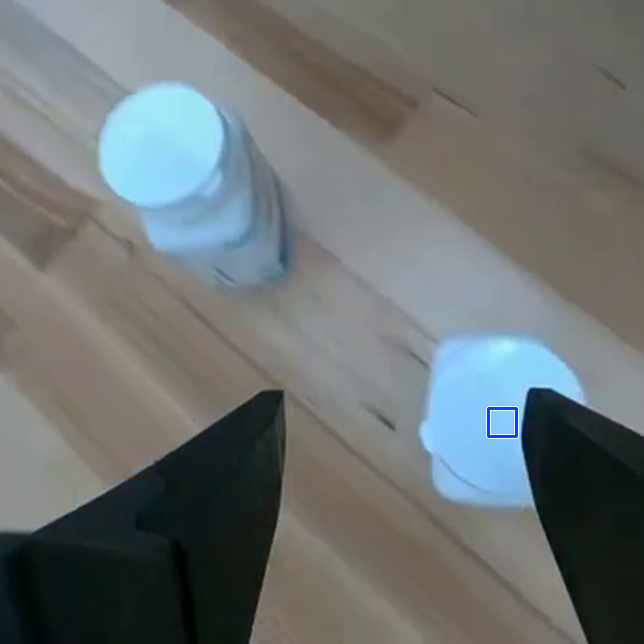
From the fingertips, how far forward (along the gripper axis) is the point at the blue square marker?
3.4 cm forward.
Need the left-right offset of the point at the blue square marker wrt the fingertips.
2.6 cm right, more or less.
